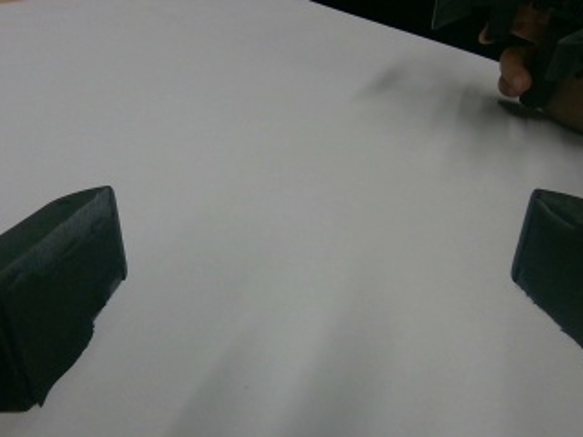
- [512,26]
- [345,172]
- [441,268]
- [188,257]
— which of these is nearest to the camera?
[188,257]

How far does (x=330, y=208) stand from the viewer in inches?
8.25

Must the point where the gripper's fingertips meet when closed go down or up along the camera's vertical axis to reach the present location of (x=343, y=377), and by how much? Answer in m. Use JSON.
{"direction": "down", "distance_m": 0.053}

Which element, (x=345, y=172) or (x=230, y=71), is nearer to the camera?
(x=345, y=172)

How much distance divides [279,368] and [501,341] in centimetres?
9.6

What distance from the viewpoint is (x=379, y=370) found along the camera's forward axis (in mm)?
143

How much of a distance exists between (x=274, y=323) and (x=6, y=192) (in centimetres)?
13.2

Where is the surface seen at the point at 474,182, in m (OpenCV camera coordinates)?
(0.122, -0.024, 0.263)

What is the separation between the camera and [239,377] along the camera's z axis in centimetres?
13.1

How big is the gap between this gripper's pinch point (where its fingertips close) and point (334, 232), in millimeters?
86

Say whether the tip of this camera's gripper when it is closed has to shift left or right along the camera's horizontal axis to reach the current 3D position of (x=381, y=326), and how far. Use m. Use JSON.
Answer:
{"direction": "right", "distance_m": 0.027}

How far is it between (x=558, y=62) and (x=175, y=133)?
0.267 m

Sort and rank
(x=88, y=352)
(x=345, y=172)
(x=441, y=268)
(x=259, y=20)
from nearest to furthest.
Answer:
(x=88, y=352) → (x=441, y=268) → (x=345, y=172) → (x=259, y=20)

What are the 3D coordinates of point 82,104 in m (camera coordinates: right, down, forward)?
(-0.126, -0.069, 0.238)

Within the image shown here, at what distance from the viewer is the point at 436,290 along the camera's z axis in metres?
0.180

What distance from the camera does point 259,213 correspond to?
0.640 ft

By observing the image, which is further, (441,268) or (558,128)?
(558,128)

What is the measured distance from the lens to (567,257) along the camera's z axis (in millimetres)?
73

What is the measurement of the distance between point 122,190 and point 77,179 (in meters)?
0.023

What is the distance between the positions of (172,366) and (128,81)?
217mm

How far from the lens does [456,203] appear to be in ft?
0.787

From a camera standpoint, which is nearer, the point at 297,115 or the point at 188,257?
the point at 188,257

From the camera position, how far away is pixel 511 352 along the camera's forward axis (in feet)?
0.528

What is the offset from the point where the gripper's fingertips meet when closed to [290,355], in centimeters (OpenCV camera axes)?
(-1.0, 4.7, 2.8)

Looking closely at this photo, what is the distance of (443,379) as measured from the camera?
0.477ft

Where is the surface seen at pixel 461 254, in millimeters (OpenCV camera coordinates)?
(88, 18, 204)

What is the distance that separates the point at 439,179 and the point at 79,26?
1.042 feet
